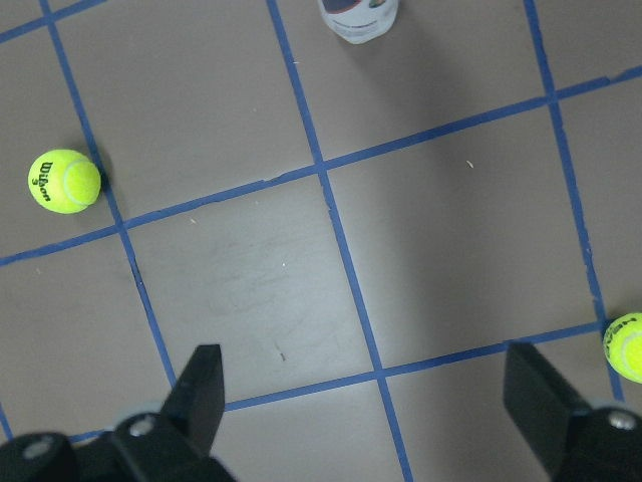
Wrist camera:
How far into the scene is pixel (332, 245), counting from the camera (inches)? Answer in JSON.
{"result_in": 20.0}
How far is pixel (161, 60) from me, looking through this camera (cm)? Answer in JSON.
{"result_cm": 49.8}
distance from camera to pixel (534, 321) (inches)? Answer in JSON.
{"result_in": 19.5}
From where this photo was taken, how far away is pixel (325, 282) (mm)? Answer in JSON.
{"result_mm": 515}
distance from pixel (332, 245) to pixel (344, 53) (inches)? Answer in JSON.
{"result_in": 7.8}
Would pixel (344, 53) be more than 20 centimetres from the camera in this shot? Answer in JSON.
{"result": true}
